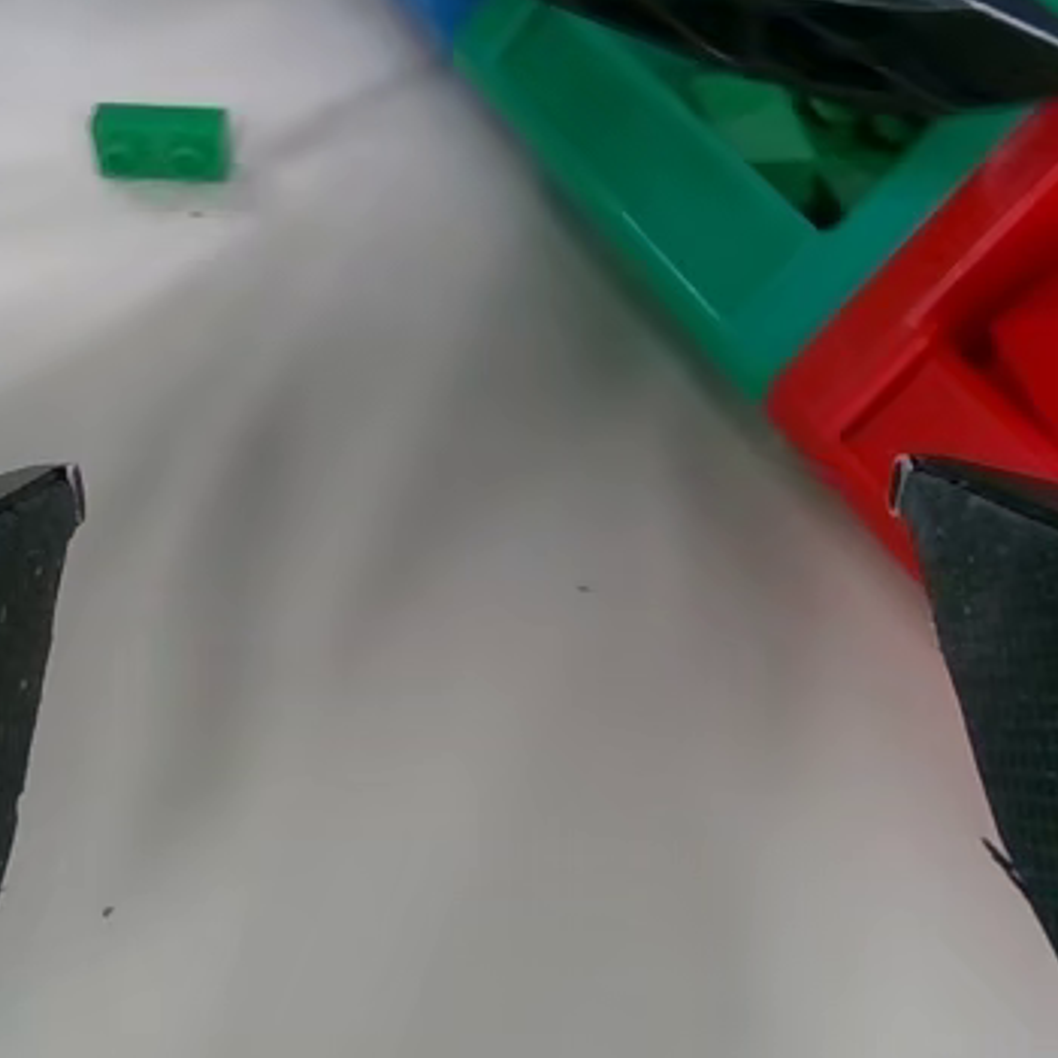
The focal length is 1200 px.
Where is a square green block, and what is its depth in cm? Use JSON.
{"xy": [161, 146], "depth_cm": 28.6}
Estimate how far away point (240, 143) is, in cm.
31.1
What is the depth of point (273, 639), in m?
0.211
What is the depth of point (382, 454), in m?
0.241
